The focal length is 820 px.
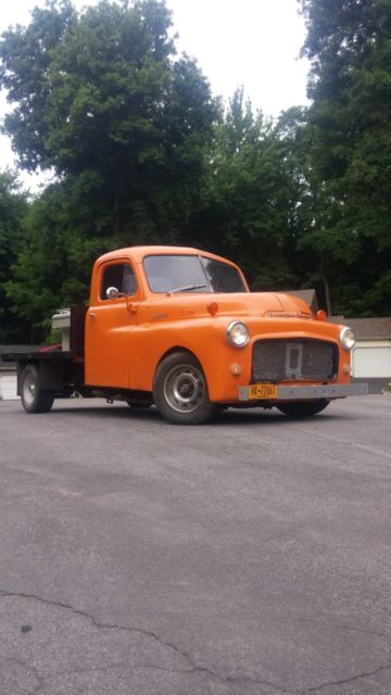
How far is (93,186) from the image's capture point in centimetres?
3662

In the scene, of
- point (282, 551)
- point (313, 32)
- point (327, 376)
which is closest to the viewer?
point (282, 551)

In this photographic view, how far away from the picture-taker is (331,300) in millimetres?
55344

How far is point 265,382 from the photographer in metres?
9.10

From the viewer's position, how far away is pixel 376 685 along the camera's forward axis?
287 cm

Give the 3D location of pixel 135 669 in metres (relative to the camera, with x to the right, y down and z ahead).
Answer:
(-0.22, 1.18, 2.98)

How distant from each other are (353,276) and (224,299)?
46.4 metres

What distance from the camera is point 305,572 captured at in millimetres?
3955

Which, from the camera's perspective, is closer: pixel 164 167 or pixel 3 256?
pixel 164 167

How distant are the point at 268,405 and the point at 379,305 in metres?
44.1

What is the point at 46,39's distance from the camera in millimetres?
39781

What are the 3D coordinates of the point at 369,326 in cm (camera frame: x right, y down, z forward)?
(942, -114, 4406)

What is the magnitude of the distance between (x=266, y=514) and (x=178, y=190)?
1383 inches

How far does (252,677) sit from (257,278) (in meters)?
47.3

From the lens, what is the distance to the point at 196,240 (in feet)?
157

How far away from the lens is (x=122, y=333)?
1032 centimetres

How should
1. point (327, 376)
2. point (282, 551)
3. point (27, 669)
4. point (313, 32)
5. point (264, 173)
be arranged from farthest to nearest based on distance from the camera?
point (264, 173), point (313, 32), point (327, 376), point (282, 551), point (27, 669)

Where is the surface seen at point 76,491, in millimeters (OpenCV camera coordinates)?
(-828, 1002, 5680)

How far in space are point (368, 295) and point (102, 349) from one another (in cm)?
4389

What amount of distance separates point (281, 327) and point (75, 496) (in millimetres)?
4280

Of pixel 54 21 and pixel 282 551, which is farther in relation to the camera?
pixel 54 21

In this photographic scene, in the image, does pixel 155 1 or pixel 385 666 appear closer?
pixel 385 666

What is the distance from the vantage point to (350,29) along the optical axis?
34688mm
